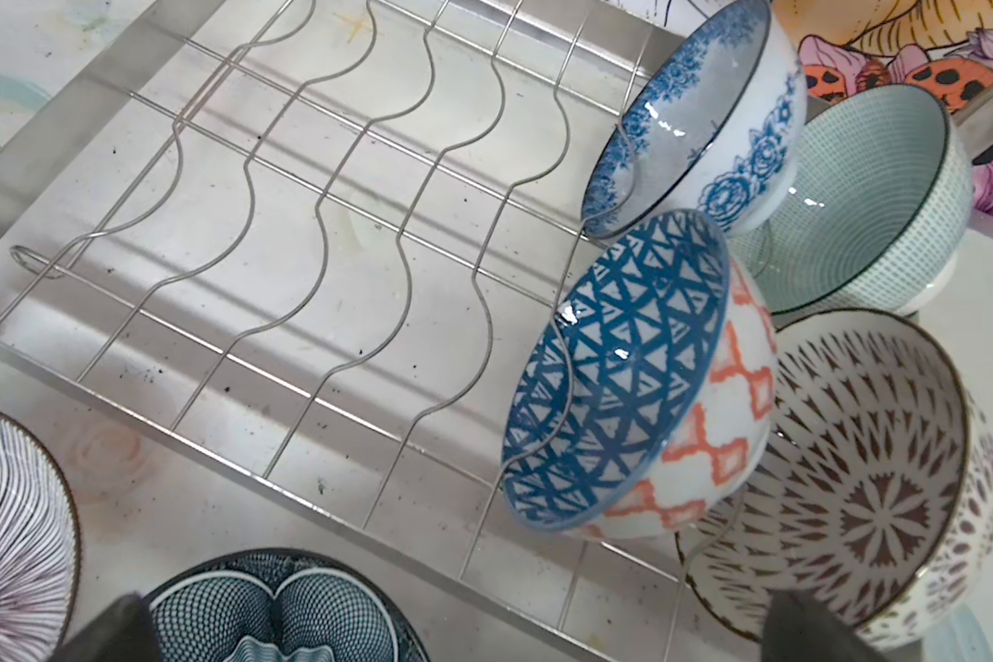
Which side edge of the image, right or left, would the blue floral bowl at [697, 108] reach if pushed sideways along the longest route out? left
Imagine wiping the image blank with a sideways stroke beginning at the left border. Does the white lattice bowl at [858, 521] vanish ahead of the centre point? no
